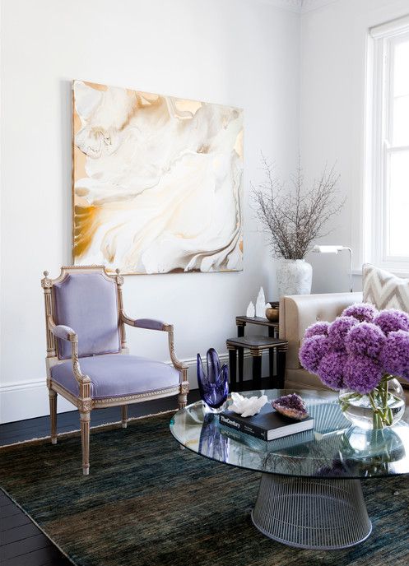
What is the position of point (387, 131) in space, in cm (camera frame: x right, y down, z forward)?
(142, -118, 470)

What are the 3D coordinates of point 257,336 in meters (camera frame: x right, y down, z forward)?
(0.38, 0.38, 4.31)

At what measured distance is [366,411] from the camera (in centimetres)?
227

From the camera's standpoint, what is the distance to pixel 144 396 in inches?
124

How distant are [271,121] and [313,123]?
37cm

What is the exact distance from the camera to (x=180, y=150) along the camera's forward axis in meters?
4.50

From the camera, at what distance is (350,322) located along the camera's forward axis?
7.29 feet

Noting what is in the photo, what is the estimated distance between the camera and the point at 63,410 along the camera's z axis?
13.4ft

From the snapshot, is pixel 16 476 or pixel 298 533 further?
pixel 16 476

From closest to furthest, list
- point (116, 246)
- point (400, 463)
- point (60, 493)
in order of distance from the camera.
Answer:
point (400, 463) < point (60, 493) < point (116, 246)

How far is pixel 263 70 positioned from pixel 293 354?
8.20ft

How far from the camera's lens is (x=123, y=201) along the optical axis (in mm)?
4236

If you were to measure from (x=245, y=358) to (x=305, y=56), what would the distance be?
264cm

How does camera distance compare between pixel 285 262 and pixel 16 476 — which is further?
pixel 285 262

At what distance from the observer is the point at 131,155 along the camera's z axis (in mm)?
4255

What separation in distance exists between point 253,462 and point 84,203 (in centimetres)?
253

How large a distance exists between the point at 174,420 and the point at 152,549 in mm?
487

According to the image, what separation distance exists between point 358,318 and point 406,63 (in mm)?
2977

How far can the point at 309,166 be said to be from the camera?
17.1ft

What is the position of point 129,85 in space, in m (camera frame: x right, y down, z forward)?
(-0.53, -1.39, 4.25)

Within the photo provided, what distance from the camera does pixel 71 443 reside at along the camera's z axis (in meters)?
3.46

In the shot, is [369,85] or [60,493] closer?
[60,493]

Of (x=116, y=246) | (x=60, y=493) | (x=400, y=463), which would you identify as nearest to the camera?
(x=400, y=463)
